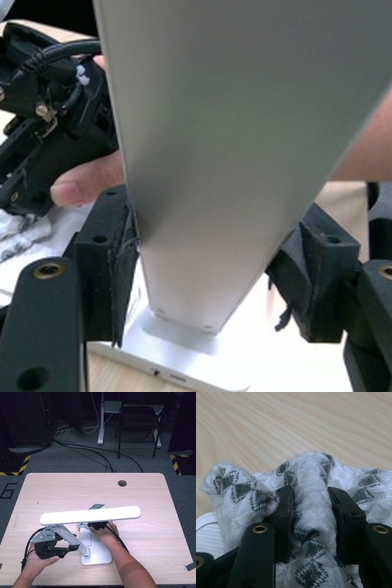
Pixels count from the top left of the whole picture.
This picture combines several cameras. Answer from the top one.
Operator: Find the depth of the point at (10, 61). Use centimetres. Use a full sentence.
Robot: Measured from the camera, the point at (10, 61) is 16.2 centimeters away.
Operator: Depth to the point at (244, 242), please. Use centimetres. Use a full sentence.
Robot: The camera depth at the point at (244, 242) is 8.8 centimeters.
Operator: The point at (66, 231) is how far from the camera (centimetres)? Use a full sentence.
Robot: The camera's distance to the point at (66, 231) comes out to 24.4 centimeters.
